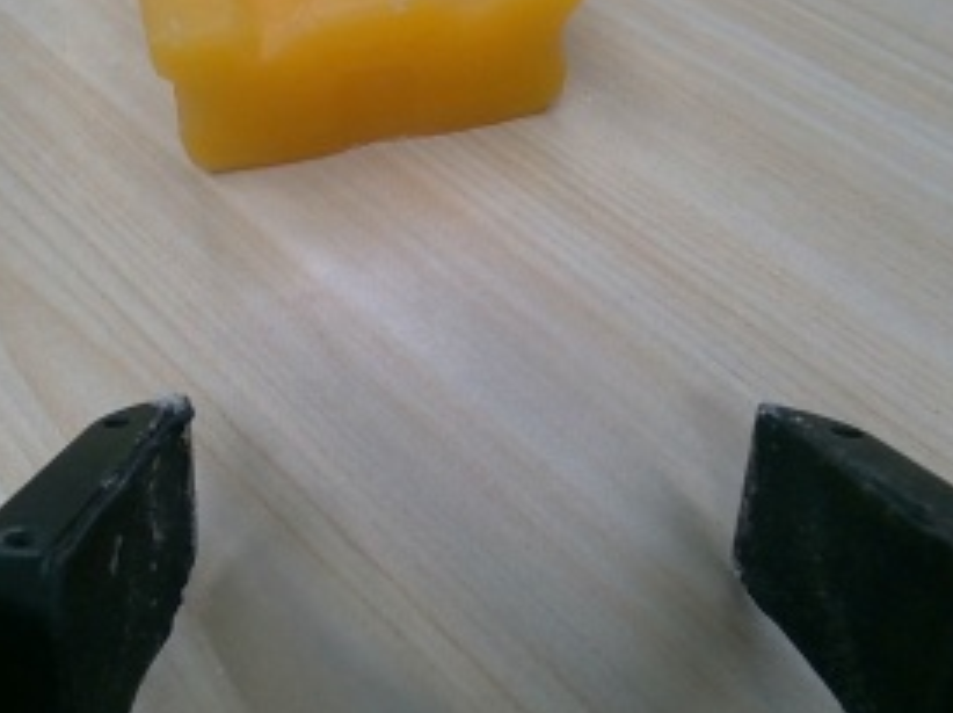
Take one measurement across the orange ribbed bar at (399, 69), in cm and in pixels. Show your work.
Actual size: about 7.1 cm
Endpoints: (158, 69), (561, 69)
Apparent size = 561 - 158 = 403 px
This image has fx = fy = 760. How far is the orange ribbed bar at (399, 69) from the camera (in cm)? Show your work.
Distance from the camera = focal length * actual size / apparent size = 760 * 7.1 / 403 = 13.4 cm
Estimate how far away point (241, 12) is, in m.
0.118
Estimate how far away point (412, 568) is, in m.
0.112
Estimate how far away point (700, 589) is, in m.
0.110
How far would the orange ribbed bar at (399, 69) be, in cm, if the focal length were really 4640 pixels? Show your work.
Distance from the camera = focal length * actual size / apparent size = 4640 * 7.1 / 403 = 81.7 cm
